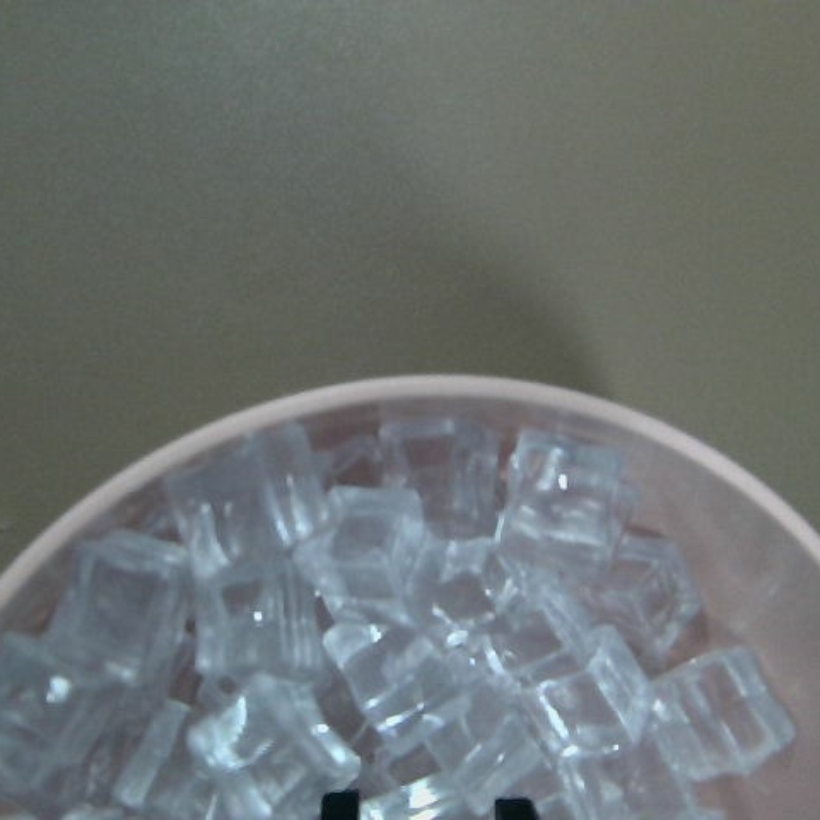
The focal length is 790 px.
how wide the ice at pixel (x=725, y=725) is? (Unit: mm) It measures about 28 millimeters.
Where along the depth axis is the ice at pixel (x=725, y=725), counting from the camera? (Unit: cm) It's 18.6 centimeters away.
